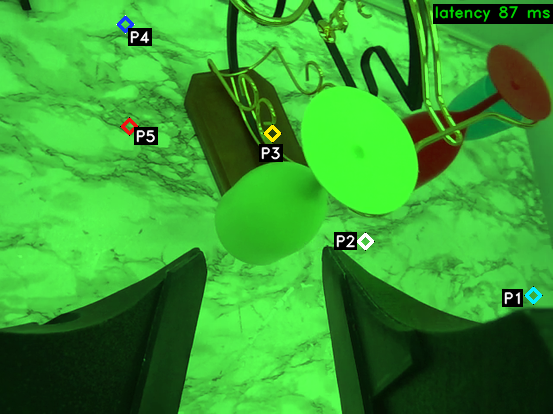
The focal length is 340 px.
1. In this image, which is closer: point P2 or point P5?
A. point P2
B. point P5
B
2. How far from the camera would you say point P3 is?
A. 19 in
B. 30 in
A
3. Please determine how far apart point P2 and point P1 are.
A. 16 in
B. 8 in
A
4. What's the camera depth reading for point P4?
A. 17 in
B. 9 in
A
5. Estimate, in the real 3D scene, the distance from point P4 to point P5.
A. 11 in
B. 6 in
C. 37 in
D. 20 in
B
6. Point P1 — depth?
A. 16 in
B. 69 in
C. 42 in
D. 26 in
D
